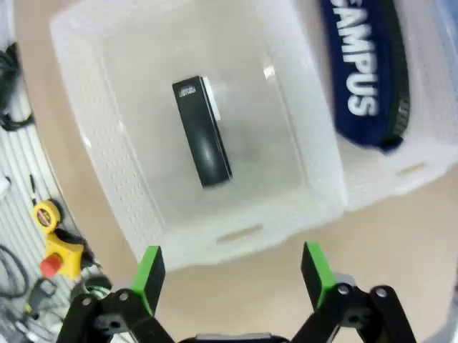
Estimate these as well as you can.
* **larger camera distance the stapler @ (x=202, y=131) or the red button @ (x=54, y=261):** red button
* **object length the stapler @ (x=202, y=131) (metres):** 0.108
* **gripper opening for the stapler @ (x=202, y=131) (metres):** 0.032
